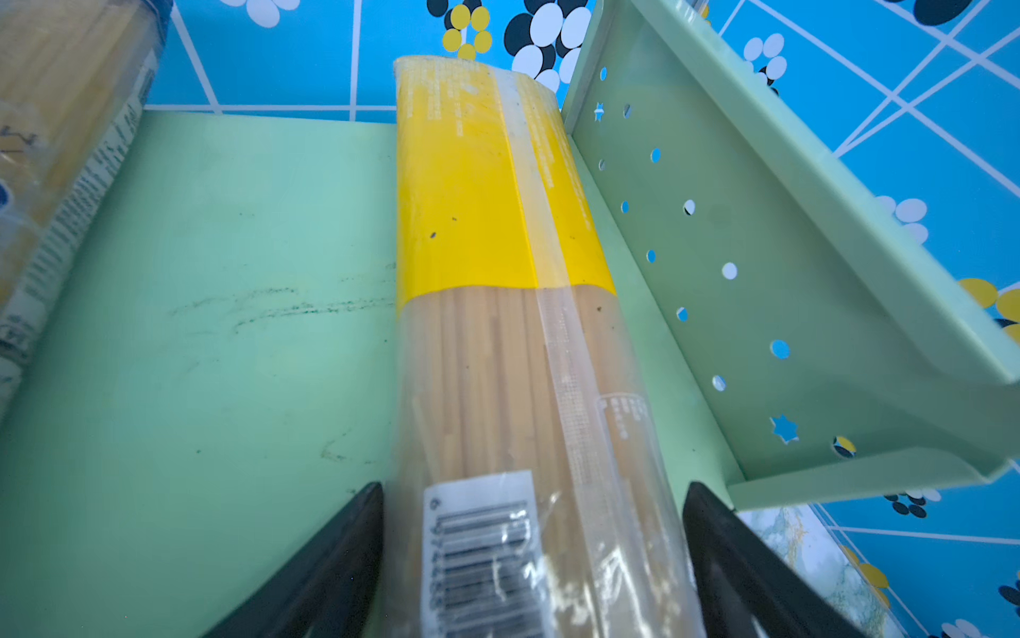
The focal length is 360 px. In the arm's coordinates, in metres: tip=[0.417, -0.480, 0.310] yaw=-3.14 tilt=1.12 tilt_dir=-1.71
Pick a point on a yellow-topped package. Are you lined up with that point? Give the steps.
Yellow-topped package: at (536, 537)
Spot straight below the gripper: (527, 501)
Offset right in the picture ≈ -0.003 m
Offset up in the picture ≈ -0.009 m
Picture right, in the arm's axes = (cos(yaw), sin(yaw)) = (cos(-3.14), sin(-3.14)) = (-1.000, -0.002)
Picture up, in the arm's axes = (-sin(yaw), cos(yaw)) = (0.002, -1.000)
Move = offset right · picture right + offset up · picture up = -0.003 · (-1.000, -0.002) + (-0.009) · (0.002, -1.000) = (0.003, 0.009) m
Target = tip + move = (0.417, -0.480) + (0.003, 0.009) = (0.420, -0.471) m
Length of the move = √(0.003² + 0.009²) = 0.009 m
Lined up (within 0.02 m)? 0.009 < 0.02, so yes
